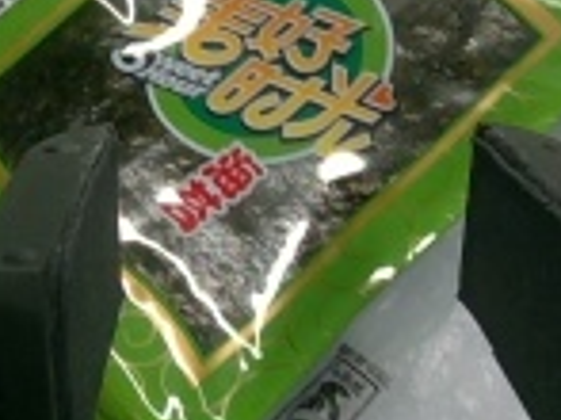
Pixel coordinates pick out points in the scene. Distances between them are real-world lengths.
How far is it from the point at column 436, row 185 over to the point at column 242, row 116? 4.0 centimetres
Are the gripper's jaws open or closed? Open
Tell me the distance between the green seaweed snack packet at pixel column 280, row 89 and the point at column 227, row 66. 1.3 centimetres
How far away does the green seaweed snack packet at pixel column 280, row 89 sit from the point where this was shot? 16.3 centimetres
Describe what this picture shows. A shiny green packet with Chinese lettering and a dark, seaweed-like design lies between two black gripper jaws, with a grey-white surface marked with black print at the lower right.
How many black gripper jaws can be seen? There are two black gripper jaws in view.
